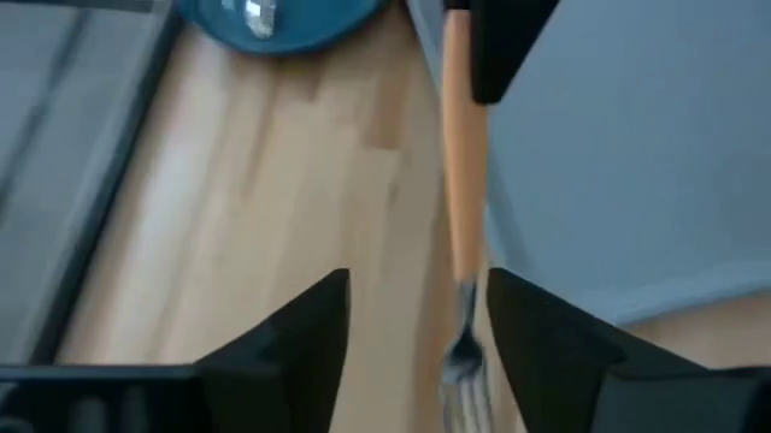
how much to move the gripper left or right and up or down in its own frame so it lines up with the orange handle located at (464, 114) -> 2.1 cm right, 4.2 cm up.
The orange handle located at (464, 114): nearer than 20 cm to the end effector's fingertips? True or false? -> True.
